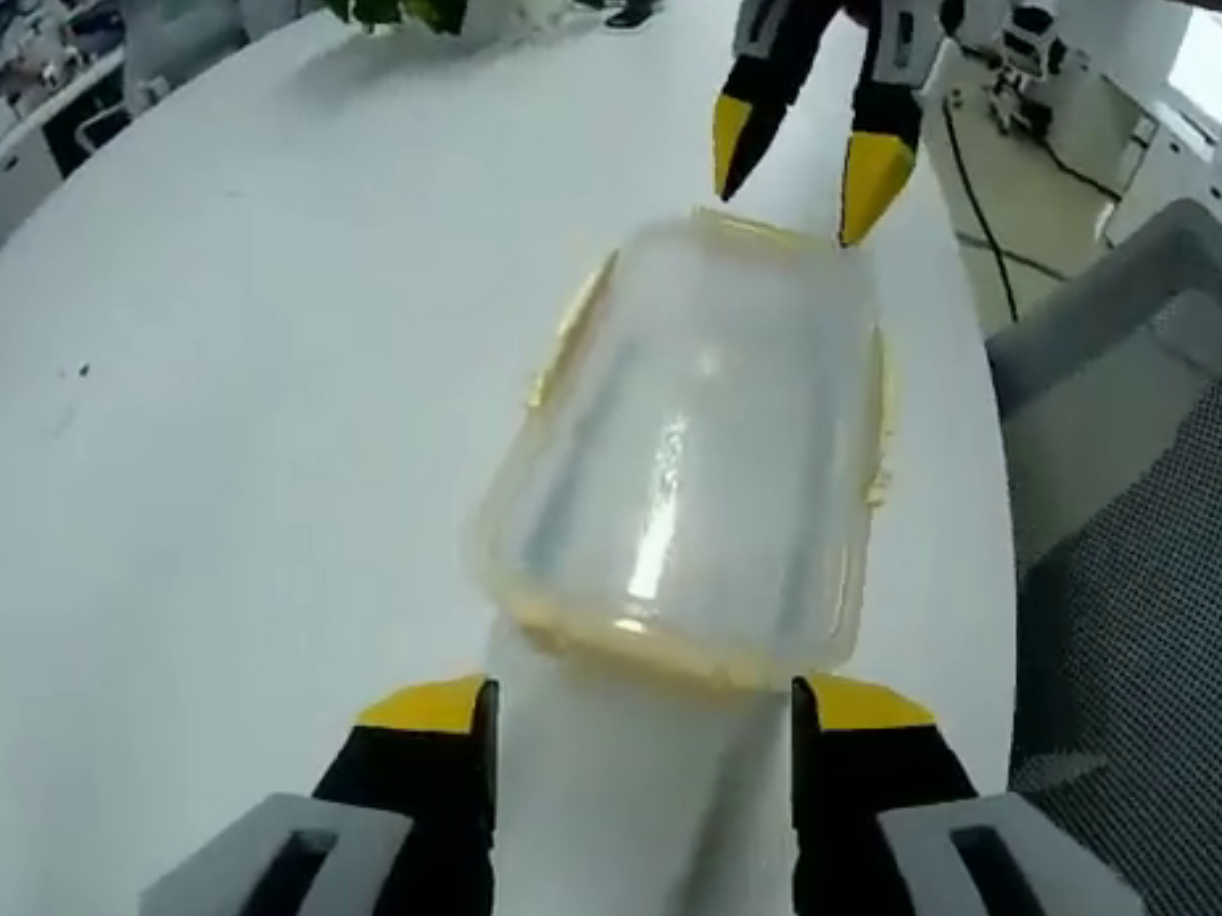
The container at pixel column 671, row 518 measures 16.4 centimetres across.
